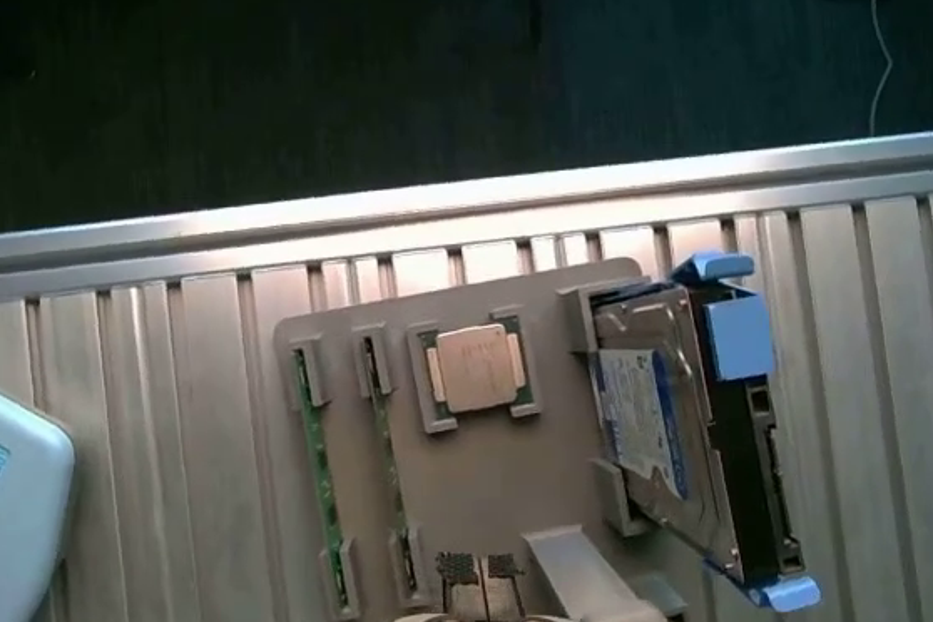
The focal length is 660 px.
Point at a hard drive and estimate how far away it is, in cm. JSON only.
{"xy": [684, 360], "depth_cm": 23.1}
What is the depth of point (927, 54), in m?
1.301
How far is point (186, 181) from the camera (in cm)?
121.4
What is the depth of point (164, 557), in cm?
36.4
